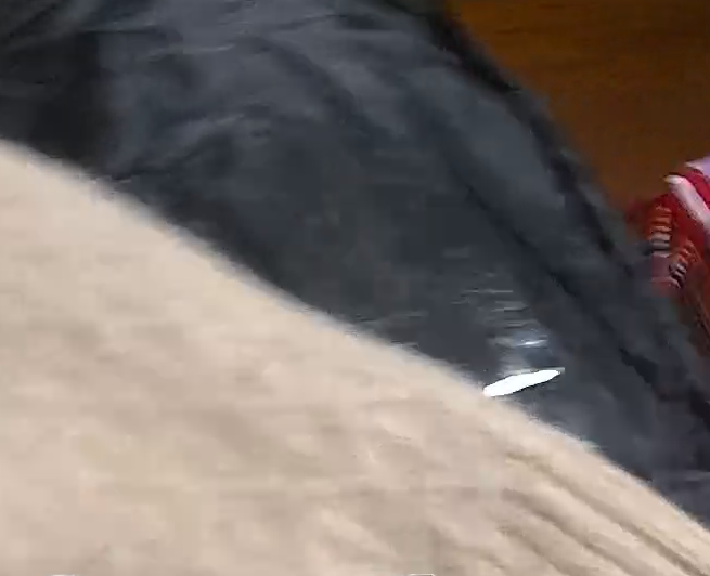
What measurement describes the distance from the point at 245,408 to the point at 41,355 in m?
0.052

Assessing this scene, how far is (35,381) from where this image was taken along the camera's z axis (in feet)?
0.473

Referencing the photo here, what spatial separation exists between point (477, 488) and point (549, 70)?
4.741ft

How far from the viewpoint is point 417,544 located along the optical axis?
0.129m

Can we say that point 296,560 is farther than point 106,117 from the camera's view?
No

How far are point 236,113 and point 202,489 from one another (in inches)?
4.58

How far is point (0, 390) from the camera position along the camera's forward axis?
0.469 ft

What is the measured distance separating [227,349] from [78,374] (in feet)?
0.118

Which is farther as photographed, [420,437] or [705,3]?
[705,3]

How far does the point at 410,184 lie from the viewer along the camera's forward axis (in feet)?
0.621

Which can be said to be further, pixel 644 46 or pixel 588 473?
pixel 644 46

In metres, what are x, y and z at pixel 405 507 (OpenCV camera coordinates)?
(0.011, 0.045, 0.133)

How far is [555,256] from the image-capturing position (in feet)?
0.597

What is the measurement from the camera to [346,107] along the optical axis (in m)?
0.203

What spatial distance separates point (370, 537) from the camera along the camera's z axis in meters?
0.130

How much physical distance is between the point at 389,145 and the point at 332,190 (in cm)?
2.5

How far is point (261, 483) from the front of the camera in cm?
13.5

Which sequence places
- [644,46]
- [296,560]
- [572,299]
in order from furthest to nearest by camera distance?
[644,46] → [572,299] → [296,560]

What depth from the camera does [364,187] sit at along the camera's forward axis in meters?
0.187

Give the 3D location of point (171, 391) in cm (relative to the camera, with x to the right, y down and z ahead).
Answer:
(-4.1, 2.3, 14.3)

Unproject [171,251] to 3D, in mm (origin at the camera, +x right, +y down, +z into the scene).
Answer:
(-45, -10, 164)

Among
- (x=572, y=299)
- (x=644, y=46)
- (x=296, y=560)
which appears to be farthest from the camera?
(x=644, y=46)

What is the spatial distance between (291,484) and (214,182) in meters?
0.090
